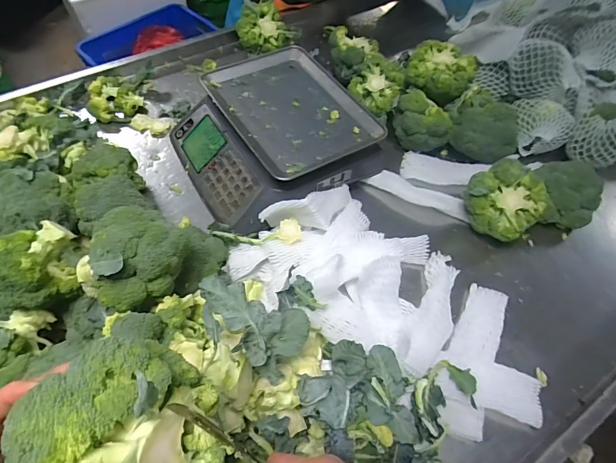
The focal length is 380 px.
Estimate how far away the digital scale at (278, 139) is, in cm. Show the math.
Opposite edges: (199, 195), (371, 113)
True size: about 37.3 cm
Size in pixels = sqrt((371 - 199)^2 + (195 - 113)^2) = 191 px
Depth = focal length * true size / size in pixels = 380 * 37.3 / 191 = 74.2 cm
